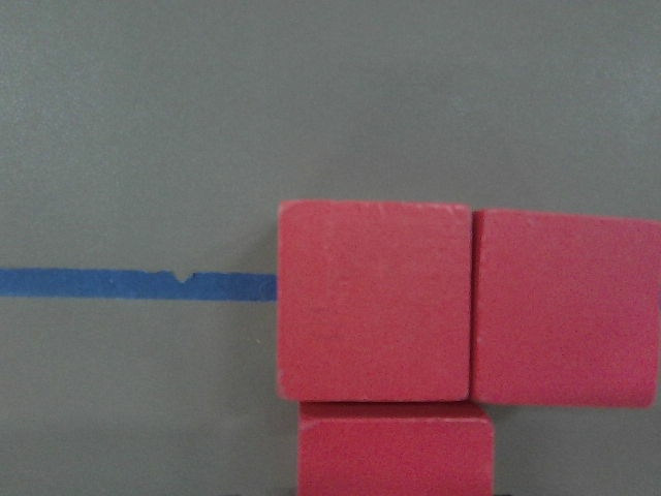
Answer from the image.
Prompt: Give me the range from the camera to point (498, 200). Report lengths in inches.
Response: 6.9

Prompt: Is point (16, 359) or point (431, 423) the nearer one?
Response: point (431, 423)

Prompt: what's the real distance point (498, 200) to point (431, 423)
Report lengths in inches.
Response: 3.5

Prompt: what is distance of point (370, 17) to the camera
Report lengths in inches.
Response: 6.8

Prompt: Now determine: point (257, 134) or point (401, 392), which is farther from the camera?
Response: point (257, 134)

